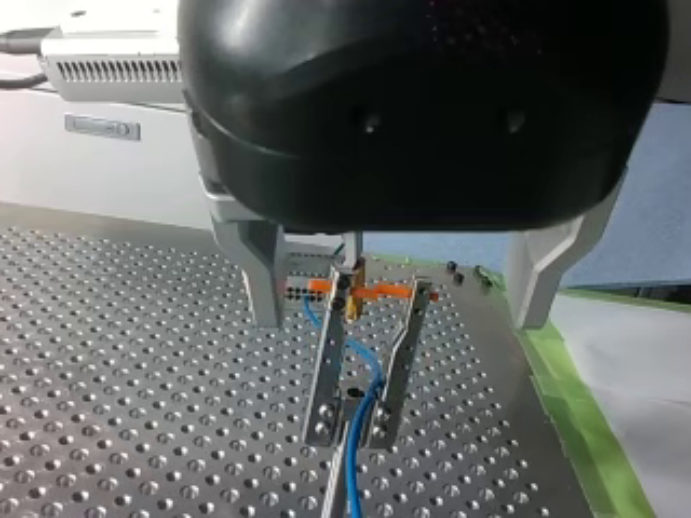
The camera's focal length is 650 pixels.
From this vantage point, how far off is the surface at (676, 288)? Reply in plain English.
Answer:
The depth of the surface at (676, 288) is 29.4 inches.
From this vantage point, how far off is the surface at (495, 316)? Reply in plain English.
Answer:
The depth of the surface at (495, 316) is 23.3 inches.
From this vantage point, how far off is the surface at (495, 290)? Reply in plain English.
Answer:
The depth of the surface at (495, 290) is 25.7 inches.
From this vantage point, how far off is the surface at (527, 417)? Reply in plain English.
Answer:
The depth of the surface at (527, 417) is 17.4 inches.
From this vantage point, how far off is the surface at (68, 154)? Reply in plain English.
Answer:
The depth of the surface at (68, 154) is 40.2 inches.
From this vantage point, how far off is the surface at (629, 257)? Reply in plain English.
Answer:
The depth of the surface at (629, 257) is 28.5 inches.
